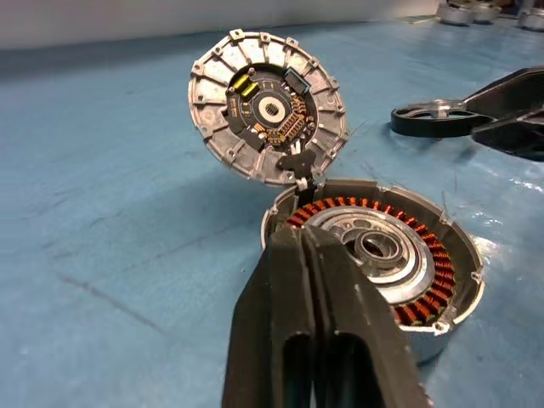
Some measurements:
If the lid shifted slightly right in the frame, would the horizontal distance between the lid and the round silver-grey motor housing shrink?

yes

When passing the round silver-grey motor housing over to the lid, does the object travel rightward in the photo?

no

